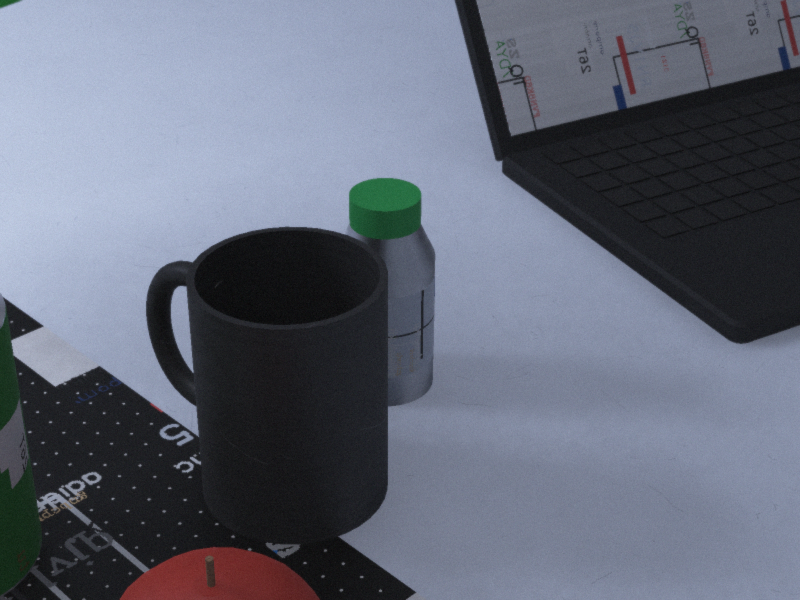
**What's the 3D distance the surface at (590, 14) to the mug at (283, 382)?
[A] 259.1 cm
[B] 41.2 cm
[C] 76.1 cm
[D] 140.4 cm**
B

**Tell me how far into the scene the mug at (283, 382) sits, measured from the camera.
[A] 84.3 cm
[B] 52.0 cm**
B

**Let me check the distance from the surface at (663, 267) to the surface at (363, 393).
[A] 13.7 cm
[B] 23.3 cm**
B

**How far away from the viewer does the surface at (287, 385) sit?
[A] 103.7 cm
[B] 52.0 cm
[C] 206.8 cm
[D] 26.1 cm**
B

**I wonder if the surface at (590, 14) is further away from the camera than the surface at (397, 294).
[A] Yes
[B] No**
A

